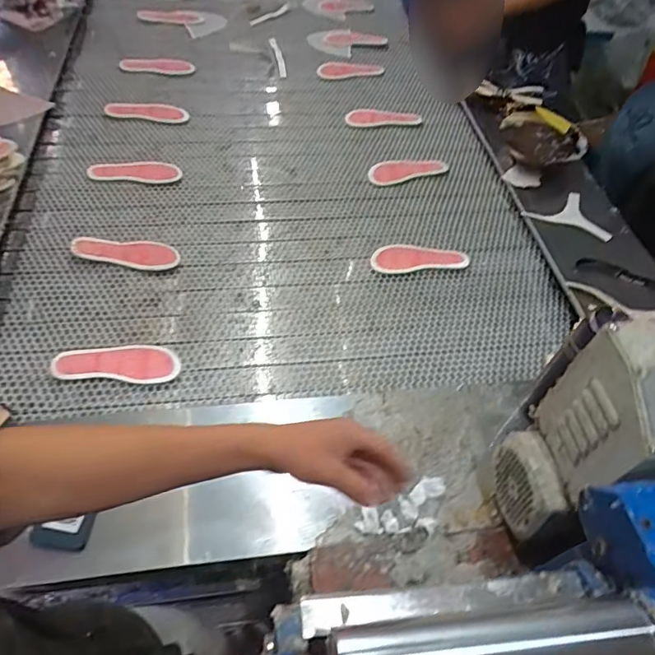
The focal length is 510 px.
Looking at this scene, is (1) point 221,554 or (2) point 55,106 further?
(2) point 55,106

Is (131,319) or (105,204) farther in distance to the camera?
(105,204)

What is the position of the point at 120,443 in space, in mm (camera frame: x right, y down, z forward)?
(-177, 99, 439)

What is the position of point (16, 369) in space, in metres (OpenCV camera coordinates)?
(-0.555, 0.074, 0.917)

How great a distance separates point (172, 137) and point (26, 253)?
1.663 feet

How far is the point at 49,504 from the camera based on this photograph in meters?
0.418

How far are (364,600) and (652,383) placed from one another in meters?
0.358

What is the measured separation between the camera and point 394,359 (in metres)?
1.009

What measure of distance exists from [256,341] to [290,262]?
0.207 meters

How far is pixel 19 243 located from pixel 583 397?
1110mm

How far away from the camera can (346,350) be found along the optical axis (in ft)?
3.295

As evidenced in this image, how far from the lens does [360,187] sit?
1278mm

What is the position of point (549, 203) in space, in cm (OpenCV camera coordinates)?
(54.9, -30.7, 127.1)

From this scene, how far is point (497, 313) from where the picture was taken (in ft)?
3.574

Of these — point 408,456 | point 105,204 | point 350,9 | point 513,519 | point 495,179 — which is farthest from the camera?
point 350,9

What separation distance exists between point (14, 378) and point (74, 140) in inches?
26.81

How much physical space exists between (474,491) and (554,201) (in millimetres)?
806

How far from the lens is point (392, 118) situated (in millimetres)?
1424

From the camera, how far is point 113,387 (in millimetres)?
920

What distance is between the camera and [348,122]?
1385 mm

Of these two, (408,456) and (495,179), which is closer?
(408,456)

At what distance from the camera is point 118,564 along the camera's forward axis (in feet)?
2.347

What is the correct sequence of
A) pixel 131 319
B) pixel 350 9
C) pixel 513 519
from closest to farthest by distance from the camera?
pixel 513 519 → pixel 131 319 → pixel 350 9
